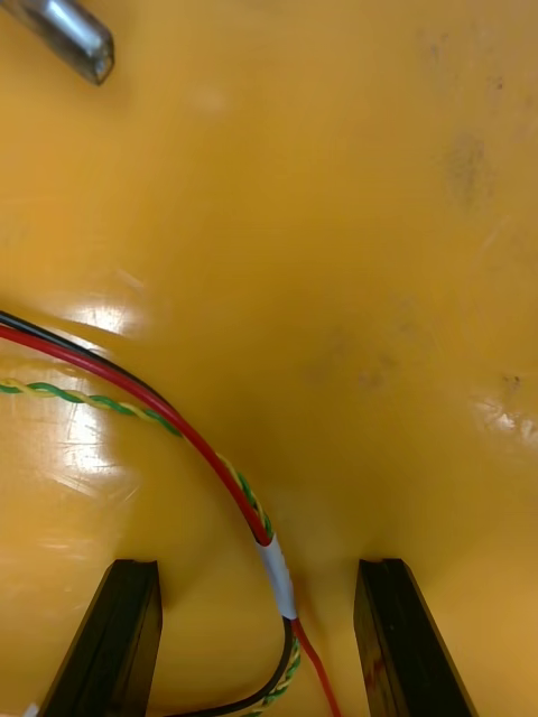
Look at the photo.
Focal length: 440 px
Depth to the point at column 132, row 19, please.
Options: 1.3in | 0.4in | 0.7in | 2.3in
2.3in
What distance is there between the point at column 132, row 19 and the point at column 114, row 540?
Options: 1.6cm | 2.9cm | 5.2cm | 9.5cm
9.5cm
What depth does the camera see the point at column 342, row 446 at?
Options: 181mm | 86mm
86mm
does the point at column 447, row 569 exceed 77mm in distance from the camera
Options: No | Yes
Yes
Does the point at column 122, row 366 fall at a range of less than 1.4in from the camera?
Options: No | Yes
No
